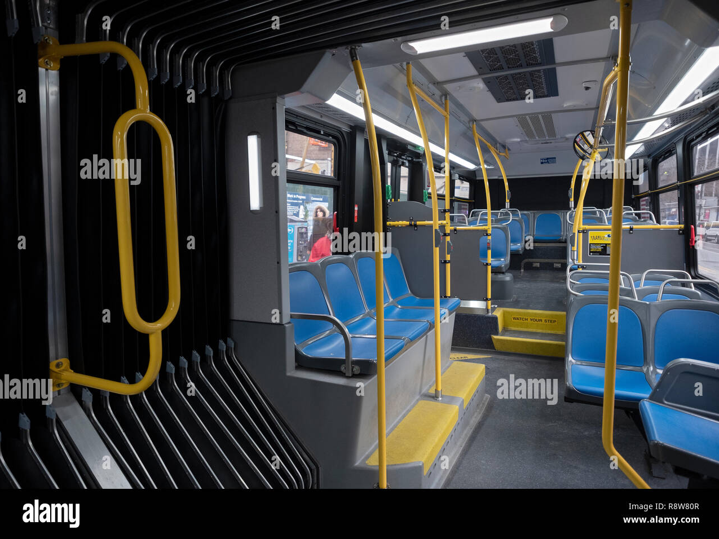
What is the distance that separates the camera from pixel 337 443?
8.63ft

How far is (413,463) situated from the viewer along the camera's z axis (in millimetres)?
2563

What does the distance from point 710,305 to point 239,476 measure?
10.5 ft

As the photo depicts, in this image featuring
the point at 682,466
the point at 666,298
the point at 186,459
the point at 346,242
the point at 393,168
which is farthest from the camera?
the point at 393,168

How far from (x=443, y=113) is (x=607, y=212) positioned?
23.2 ft

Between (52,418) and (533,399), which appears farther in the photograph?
(533,399)

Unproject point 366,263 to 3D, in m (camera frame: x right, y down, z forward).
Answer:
(0.07, -0.06, 4.52)

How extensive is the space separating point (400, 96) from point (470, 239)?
2.38 m

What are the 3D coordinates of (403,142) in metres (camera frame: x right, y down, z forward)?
(0.60, -1.72, 6.04)

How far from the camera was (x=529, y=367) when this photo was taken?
5.04 m

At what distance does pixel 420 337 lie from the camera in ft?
11.7

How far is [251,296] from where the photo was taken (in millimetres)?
2731

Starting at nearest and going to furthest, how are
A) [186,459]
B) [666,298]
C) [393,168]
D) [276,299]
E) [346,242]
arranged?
1. [186,459]
2. [276,299]
3. [666,298]
4. [346,242]
5. [393,168]

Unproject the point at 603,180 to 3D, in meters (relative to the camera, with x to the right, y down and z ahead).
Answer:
(5.82, -2.12, 10.59)

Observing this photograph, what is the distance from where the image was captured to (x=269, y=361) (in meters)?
2.73

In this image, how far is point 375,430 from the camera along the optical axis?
9.26 ft

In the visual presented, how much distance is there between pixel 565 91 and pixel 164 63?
4308mm

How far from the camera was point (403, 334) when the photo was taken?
338 cm

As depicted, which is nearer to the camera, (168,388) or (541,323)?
(168,388)

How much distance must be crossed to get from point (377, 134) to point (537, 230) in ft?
23.3

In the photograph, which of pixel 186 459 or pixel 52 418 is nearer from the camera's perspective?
pixel 52 418

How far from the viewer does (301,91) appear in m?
2.43

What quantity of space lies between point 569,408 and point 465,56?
10.4 feet
